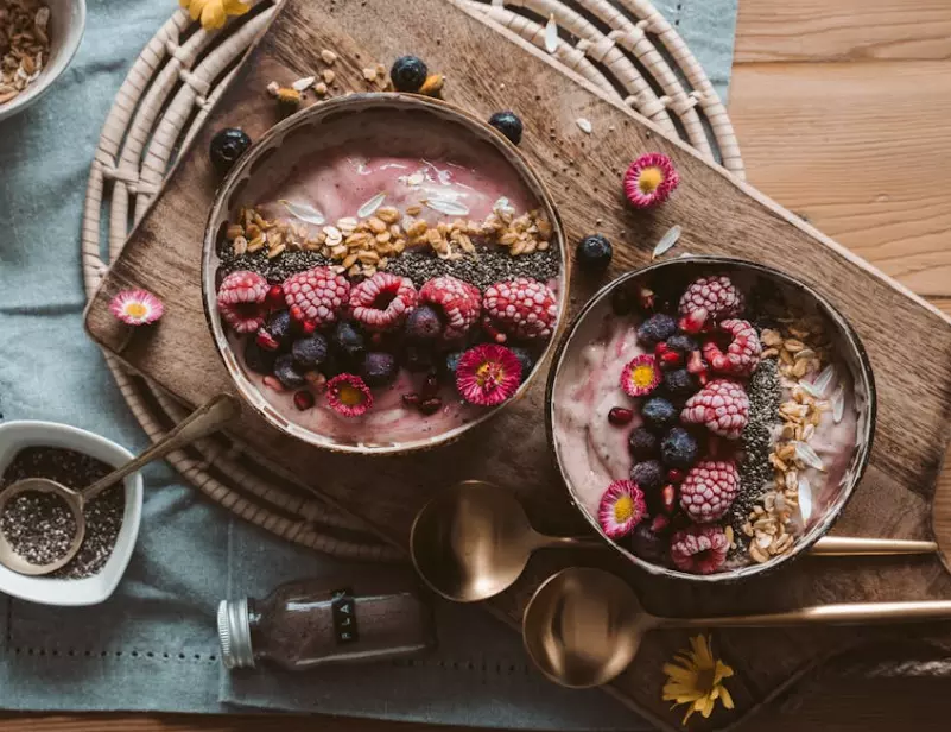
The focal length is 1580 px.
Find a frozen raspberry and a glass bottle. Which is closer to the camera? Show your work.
Frozen raspberry: pixel (521, 308), depth ≈ 56.0 cm
Glass bottle: pixel (327, 623), depth ≈ 62.0 cm
Compare the depths: 56.0 < 62.0
Closer to the camera: frozen raspberry
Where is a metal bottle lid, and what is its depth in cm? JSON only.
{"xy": [235, 635], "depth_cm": 61.7}
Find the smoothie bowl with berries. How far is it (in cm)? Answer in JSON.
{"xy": [381, 272], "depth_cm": 57.7}
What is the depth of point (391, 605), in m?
0.620
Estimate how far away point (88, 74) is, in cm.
64.2
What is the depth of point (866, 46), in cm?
66.1
